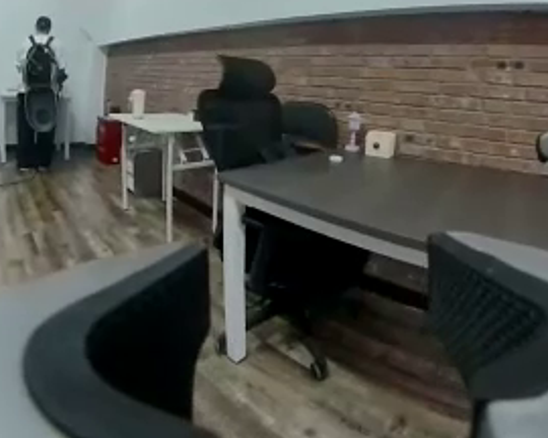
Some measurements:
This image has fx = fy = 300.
What depth does the camera see the black office chair @ (248, 118) at? A rough figure will do. about 1.2m
What is the depth value of the spot at (335, 144)? A rough figure will do. about 1.6m
I need the actual distance from the black office chair @ (248, 118) to the spot at (441, 242), not the on-screen one. A rough figure will do. about 1.2m
Does the camera see the spot at (201, 110) at a greater distance than the spot at (287, 23)? no
I want to know how far the spot at (455, 147) is from the camera. A rough figure will do. about 1.2m
